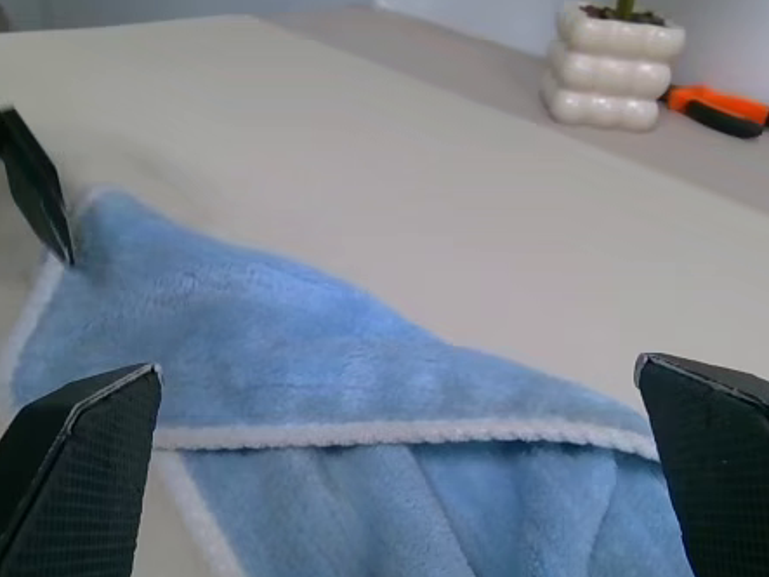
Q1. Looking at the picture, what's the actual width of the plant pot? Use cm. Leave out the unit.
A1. 9.8

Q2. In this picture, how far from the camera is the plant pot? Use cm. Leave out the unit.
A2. 53.5

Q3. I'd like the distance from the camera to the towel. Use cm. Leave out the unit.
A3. 18.9

